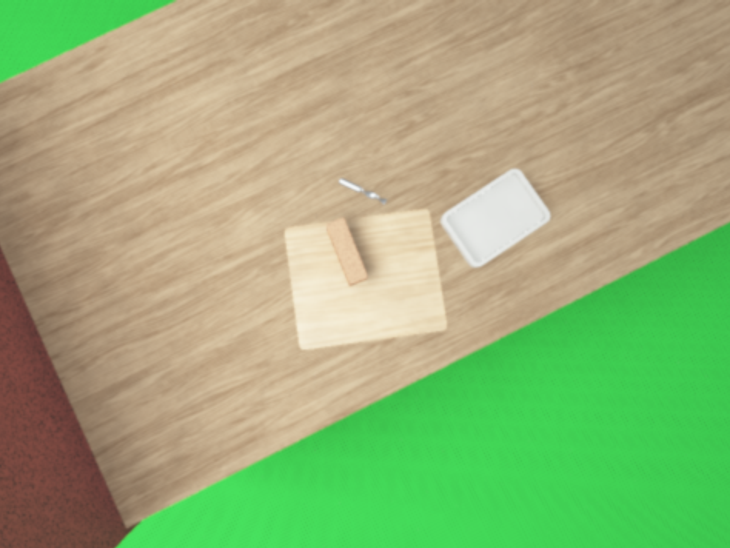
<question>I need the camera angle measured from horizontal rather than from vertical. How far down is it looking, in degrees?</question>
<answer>84</answer>
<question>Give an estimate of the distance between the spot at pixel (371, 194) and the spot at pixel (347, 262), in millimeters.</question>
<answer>137</answer>
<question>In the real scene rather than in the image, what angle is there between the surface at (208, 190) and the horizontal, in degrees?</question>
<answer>0</answer>
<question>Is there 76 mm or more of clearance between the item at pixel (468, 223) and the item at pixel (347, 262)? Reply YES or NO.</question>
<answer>YES</answer>
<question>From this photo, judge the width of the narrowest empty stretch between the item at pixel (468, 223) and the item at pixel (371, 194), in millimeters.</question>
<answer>98</answer>
